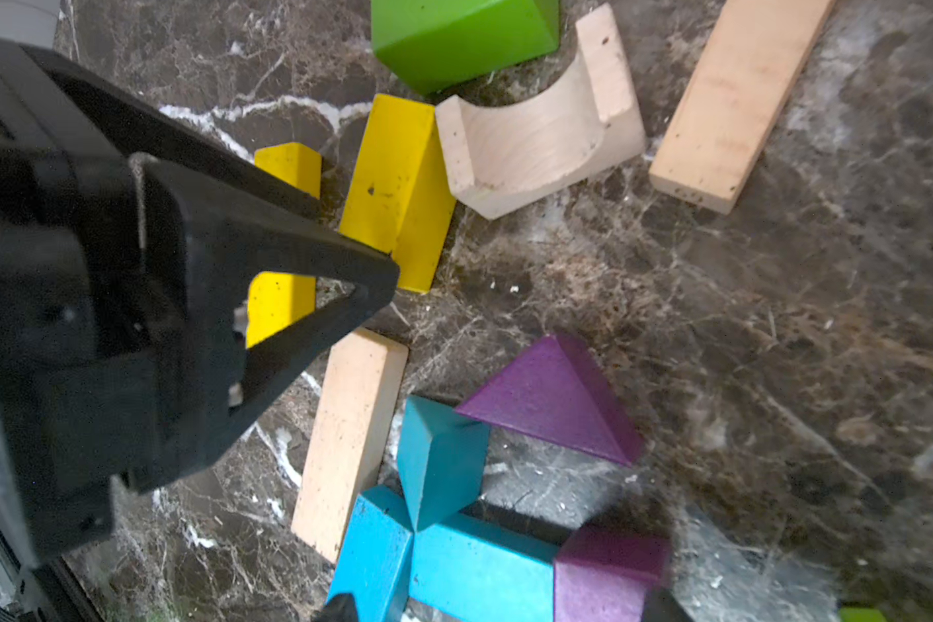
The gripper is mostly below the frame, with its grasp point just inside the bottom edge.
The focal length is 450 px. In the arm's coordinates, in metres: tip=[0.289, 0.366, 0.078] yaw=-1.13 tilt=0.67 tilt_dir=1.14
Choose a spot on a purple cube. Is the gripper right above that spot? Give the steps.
Purple cube: at (609, 569)
Spot straight below the gripper: (560, 553)
Offset right in the image ≈ 0.014 m
Offset up in the image ≈ -0.001 m
Image right, in the arm's axes = (cos(yaw), sin(yaw)) = (cos(-1.13), sin(-1.13)) = (0.427, -0.904)
Image up, in the arm's axes = (-sin(yaw), cos(yaw)) = (0.904, 0.427)
Move = offset right × image right + offset up × image up = 0.014 × (0.427, -0.904) + (-0.001) × (0.904, 0.427) = (0.005, -0.013) m
Target = tip + move = (0.289, 0.366) + (0.005, -0.013) = (0.294, 0.353) m
Length of the move = √(0.005² + (-0.013)²) = 0.014 m
Lined up (within 0.02 m)? 0.014 < 0.02, so yes
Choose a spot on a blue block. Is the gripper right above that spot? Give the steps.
Blue block: at (481, 569)
Spot straight below the gripper: (560, 553)
Offset right in the image ≈ -0.034 m
Offset up in the image ≈ -0.015 m
Image right, in the arm's axes = (cos(yaw), sin(yaw)) = (cos(-1.13), sin(-1.13)) = (0.427, -0.904)
Image up, in the arm's axes = (-sin(yaw), cos(yaw)) = (0.904, 0.427)
Move = offset right × image right + offset up × image up = -0.034 × (0.427, -0.904) + (-0.015) × (0.904, 0.427) = (-0.028, 0.024) m
Target = tip + move = (0.289, 0.366) + (-0.028, 0.024) = (0.261, 0.390) m
Length of the move = √((-0.028)² + 0.024²) = 0.037 m
Lined up (within 0.02 m)? 0.037 ≥ 0.02, so no
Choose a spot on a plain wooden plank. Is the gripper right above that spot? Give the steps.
Plain wooden plank: at (781, 1)
Spot straight below the gripper: (560, 553)
Offset right in the image ≈ 0.056 m
Offset up in the image ≈ 0.140 m
Image right, in the arm's axes = (cos(yaw), sin(yaw)) = (cos(-1.13), sin(-1.13)) = (0.427, -0.904)
Image up, in the arm's axes = (-sin(yaw), cos(yaw)) = (0.904, 0.427)
Move = offset right × image right + offset up × image up = 0.056 × (0.427, -0.904) + 0.140 × (0.904, 0.427) = (0.150, 0.009) m
Target = tip + move = (0.289, 0.366) + (0.150, 0.009) = (0.439, 0.375) m
Length of the move = √(0.150² + 0.009²) = 0.150 m
Lined up (within 0.02 m)? 0.150 ≥ 0.02, so no
